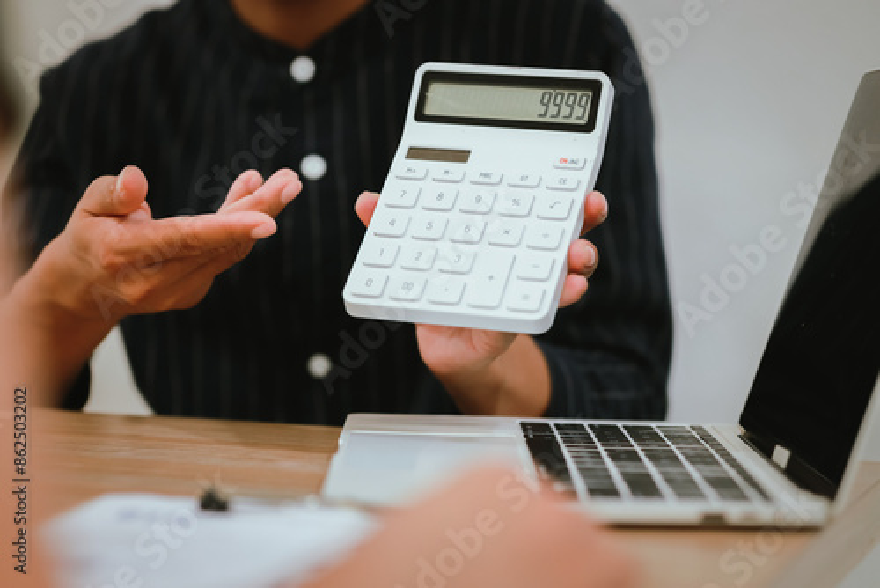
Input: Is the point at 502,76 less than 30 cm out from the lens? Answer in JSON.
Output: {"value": false}
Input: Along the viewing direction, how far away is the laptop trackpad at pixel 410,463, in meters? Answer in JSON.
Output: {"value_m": 0.598}
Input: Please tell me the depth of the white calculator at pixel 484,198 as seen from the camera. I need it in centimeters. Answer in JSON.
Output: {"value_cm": 64.5}
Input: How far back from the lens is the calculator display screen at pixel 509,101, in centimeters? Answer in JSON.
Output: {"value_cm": 66.6}
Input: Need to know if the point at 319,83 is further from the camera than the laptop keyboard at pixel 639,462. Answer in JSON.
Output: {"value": true}
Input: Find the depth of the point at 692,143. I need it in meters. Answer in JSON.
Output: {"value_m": 0.747}
